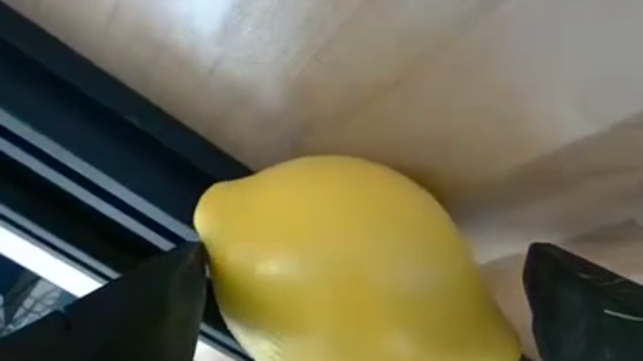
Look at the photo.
depth to the spot at (x=563, y=183) ... 0.096m
range to the spot at (x=390, y=154) ... 0.107m
the spot at (x=224, y=272) camera depth ... 0.107m
larger camera distance the spot at (x=448, y=206) or the spot at (x=591, y=150) ... the spot at (x=448, y=206)
measured distance the spot at (x=390, y=154) to the spot at (x=224, y=272) ... 0.039m
